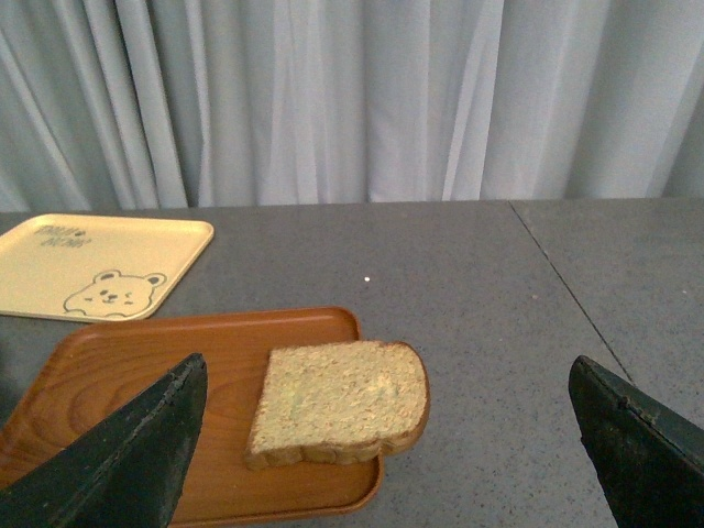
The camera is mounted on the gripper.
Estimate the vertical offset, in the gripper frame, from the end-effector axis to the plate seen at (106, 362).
8.8 inches down.
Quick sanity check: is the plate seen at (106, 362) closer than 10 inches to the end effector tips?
No.
